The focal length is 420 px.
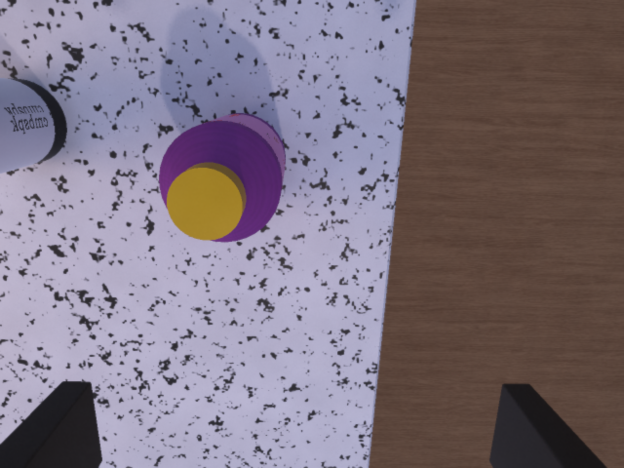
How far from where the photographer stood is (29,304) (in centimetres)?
31.5

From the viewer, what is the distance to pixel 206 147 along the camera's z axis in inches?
7.30

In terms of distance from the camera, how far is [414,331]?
48.64 inches

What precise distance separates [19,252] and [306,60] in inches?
9.46

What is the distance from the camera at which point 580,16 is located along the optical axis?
98.0cm

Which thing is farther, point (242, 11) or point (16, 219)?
point (16, 219)

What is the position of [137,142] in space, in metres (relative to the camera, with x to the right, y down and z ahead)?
(-0.115, -0.060, 0.280)

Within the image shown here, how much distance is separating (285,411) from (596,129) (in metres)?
1.102

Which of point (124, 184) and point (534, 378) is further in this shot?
point (534, 378)

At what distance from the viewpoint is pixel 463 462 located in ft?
4.600

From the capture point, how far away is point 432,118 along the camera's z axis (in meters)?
1.043

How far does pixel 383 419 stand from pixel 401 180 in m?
0.760

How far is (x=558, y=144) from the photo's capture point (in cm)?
107.4

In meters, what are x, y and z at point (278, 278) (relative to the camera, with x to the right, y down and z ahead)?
(-0.025, 0.033, 0.315)

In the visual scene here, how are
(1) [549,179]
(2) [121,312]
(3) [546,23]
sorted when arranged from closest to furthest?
(2) [121,312] → (3) [546,23] → (1) [549,179]

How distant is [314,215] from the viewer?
30.1 centimetres

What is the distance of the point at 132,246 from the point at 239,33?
0.162 m
